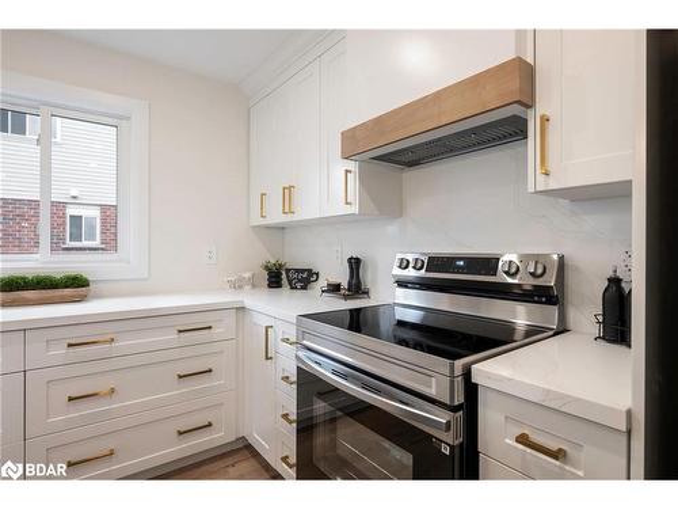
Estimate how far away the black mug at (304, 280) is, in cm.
252.0
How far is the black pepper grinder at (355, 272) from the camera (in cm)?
210.2
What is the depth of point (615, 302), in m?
1.113
